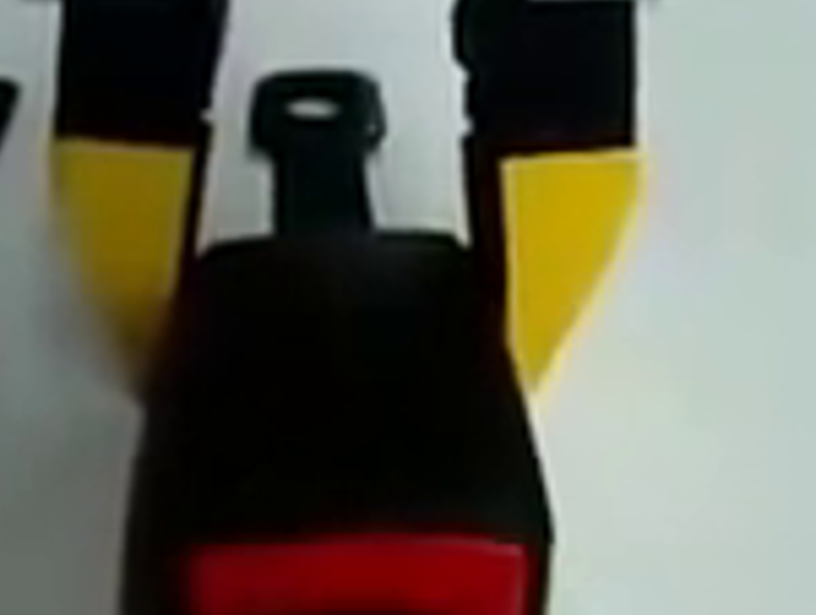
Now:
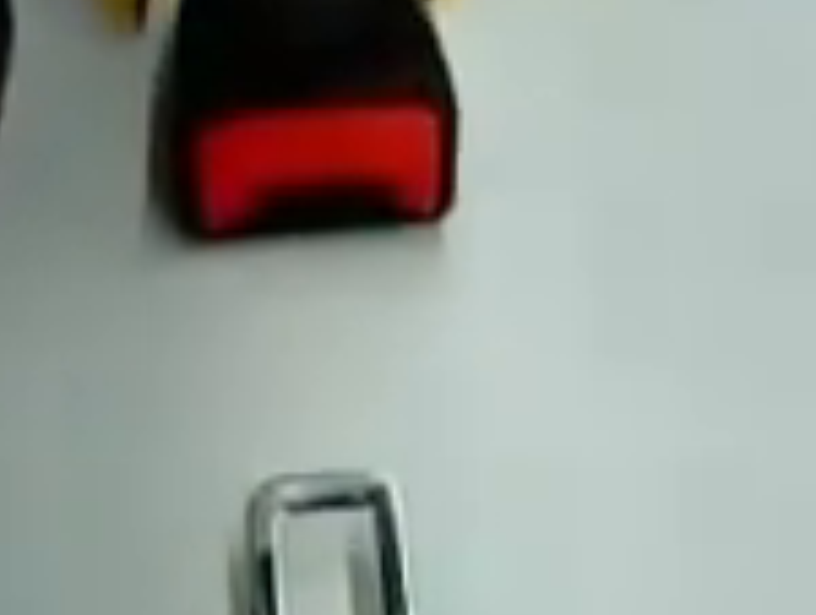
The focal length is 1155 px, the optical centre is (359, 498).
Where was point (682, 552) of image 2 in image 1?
out of view
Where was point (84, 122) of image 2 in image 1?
[56, 476]
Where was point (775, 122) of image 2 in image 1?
out of view
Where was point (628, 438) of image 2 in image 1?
out of view
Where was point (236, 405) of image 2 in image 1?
out of view
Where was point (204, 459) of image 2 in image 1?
out of view
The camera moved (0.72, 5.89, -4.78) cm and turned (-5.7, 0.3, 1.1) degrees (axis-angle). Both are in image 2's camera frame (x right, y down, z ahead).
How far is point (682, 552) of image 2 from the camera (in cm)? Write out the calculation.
In image 1: out of view, so can't triangulate
Estimated depth ≈ 17.8 cm
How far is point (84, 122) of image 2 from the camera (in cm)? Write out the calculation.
In image 1: (56, 476)
Lens distortion: too large to triangulate
Estimated depth ≈ 23.2 cm
